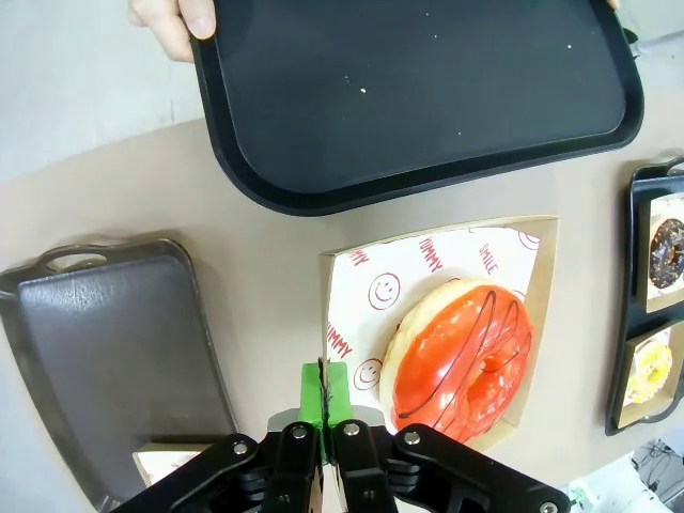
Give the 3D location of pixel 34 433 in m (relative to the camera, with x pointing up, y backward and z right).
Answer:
(-0.245, -0.400, -0.434)

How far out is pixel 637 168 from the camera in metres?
0.356

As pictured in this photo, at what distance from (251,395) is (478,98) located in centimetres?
35.9

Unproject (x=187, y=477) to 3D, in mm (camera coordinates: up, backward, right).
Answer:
(-53, -82, -37)

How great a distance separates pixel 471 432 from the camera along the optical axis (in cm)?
17.9

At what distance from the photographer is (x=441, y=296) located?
161 mm

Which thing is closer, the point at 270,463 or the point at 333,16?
the point at 270,463

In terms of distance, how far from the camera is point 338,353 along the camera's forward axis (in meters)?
0.154

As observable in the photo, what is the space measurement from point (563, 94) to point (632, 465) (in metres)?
0.856

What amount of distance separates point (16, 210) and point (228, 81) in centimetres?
32.8

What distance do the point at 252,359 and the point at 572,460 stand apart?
512 millimetres

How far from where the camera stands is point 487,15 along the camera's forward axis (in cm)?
21.5

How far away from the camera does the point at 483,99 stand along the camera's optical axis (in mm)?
229

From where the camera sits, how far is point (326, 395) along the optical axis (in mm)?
131

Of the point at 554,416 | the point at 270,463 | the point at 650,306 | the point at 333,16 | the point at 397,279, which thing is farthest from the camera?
the point at 554,416

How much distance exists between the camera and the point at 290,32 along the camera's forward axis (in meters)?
0.209

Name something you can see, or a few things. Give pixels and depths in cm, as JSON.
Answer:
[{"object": "red donut", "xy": [465, 358], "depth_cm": 16.2}]

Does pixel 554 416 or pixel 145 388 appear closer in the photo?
pixel 145 388
